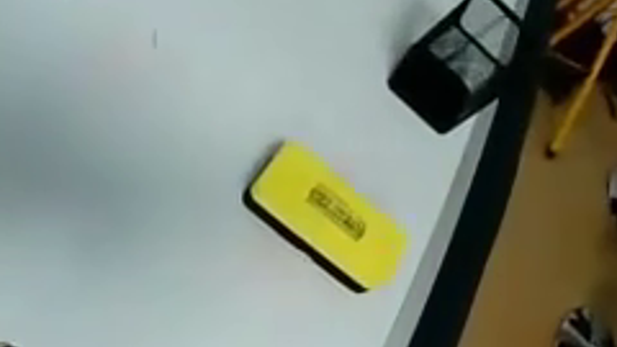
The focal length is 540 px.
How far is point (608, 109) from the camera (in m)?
2.321
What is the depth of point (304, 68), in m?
0.430
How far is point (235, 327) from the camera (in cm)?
30.9
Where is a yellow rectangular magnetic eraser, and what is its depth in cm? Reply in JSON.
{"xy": [299, 194], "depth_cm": 34.6}
